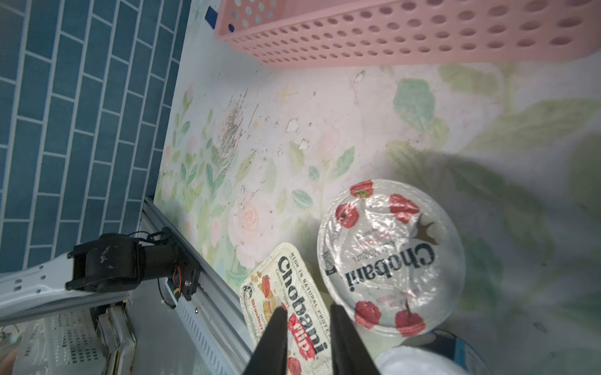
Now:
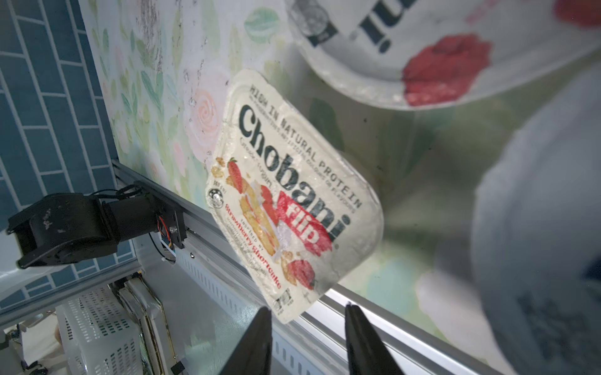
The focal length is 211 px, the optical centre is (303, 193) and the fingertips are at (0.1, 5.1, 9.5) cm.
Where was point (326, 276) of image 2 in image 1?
[307, 374]
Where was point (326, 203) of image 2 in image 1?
[317, 332]
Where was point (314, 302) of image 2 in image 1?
out of view
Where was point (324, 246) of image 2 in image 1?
[311, 355]
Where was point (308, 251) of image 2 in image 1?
[300, 354]
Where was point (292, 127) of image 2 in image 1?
[308, 286]
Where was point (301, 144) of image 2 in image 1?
[311, 296]
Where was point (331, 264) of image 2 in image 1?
[312, 367]
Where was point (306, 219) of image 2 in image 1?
[304, 335]
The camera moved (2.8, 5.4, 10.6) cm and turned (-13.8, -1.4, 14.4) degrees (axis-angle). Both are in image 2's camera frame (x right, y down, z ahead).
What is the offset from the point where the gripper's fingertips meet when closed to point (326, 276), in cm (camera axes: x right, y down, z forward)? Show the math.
Same point in image 1: (307, 374)
Lens distortion: small, but non-square pixels can throw off triangulation
Estimated depth: about 10.1 cm
Right of the camera: about 1.1 cm
Down from the camera: about 3.7 cm
Offset = (right, down, depth) - fingertips = (1.1, 3.7, 10.1) - (0.1, 5.1, 9.5) = (1.0, -1.4, 0.6) cm
Between the fingers? maybe
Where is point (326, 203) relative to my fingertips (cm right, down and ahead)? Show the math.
Same point in image 1: (317, 332)
Lens distortion: small, but non-square pixels can throw off triangulation
Estimated depth: about 9.2 cm
Right of the camera = (x - centre x) * depth / focal length = (326 - 303) * 9.2 / 211 = 1.0 cm
Down from the camera = (y - centre y) * depth / focal length = (203 - 193) * 9.2 / 211 = 0.4 cm
Offset = (right, down, depth) - fingertips = (1.0, 0.4, 9.2) - (0.1, 5.1, 9.5) = (0.9, -4.7, -0.3) cm
Between the fingers? no
